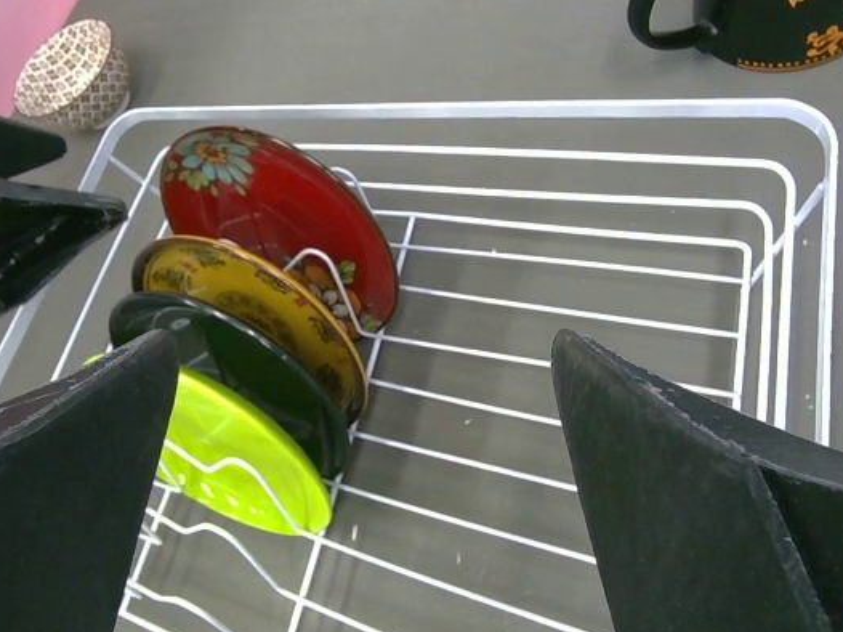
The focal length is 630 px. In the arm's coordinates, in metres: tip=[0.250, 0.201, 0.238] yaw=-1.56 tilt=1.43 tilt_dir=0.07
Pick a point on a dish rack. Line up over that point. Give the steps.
Dish rack: pixel (659, 228)
Spot straight below the gripper: (531, 502)
Error right in the picture ≈ 0.095 m
Error up in the picture ≈ 0.143 m
Picture right, in the arm's axes = (cos(yaw), sin(yaw)) = (cos(-1.56), sin(-1.56)) = (0.011, -1.000)
Picture up, in the arm's axes = (-sin(yaw), cos(yaw)) = (1.000, 0.011)
Move = error right * picture right + error up * picture up = 0.095 * (0.011, -1.000) + 0.143 * (1.000, 0.011) = (0.144, -0.093) m
Goal = tip + move = (0.250, 0.201) + (0.144, -0.093) = (0.394, 0.108) m
Distance to move = sqrt(0.144^2 + (-0.093)^2) = 0.171 m
Lined up before moving (within 0.02 m)? 0.171 >= 0.02, so no
